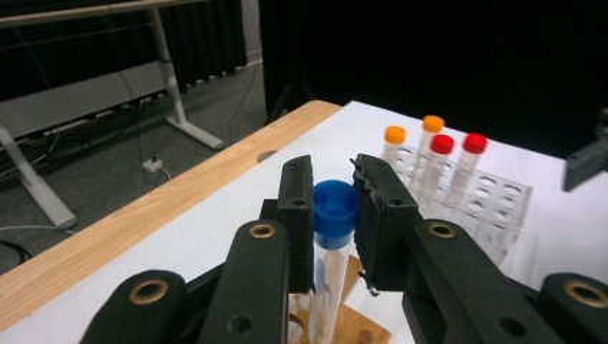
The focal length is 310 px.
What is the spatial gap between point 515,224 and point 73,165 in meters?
1.849

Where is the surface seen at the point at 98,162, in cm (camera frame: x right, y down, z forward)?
(-104.5, -5.0, 157.1)

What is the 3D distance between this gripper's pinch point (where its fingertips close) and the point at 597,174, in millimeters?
231

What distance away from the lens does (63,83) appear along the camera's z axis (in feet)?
5.357

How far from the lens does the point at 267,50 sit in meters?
1.446

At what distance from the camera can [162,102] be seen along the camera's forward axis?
6.940 feet

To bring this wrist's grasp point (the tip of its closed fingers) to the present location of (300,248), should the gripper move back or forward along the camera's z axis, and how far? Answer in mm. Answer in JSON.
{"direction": "back", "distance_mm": 37}

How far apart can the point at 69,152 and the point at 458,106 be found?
5.970 ft

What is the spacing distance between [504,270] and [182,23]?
2.291 metres

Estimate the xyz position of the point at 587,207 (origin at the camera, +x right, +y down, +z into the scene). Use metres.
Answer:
(0.370, 0.045, 0.404)

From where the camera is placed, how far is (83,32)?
5.312ft

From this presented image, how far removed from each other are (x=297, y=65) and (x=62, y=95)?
104.7cm

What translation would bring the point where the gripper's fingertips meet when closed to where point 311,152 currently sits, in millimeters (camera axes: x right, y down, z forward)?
(3, -40, 394)

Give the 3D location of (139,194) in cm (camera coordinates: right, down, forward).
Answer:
(-73.1, 9.7, 138.1)

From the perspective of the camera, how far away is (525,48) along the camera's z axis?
2.607 ft

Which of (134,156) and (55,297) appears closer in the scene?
(55,297)

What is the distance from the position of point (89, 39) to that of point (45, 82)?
31.5 cm

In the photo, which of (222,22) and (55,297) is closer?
(55,297)

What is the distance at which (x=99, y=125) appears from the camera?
183.2 cm

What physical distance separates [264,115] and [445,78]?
3.978 ft

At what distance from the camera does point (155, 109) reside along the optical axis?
202.4 cm

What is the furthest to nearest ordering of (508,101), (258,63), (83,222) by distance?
(258,63) → (83,222) → (508,101)

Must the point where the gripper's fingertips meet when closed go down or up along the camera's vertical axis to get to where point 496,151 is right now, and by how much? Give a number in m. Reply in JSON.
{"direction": "up", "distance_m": 0.042}

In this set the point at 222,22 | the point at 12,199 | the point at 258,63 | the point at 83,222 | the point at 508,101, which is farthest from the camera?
the point at 258,63

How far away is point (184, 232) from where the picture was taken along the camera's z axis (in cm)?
36.6

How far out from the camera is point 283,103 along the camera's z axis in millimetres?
1606

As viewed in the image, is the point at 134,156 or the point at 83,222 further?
the point at 134,156
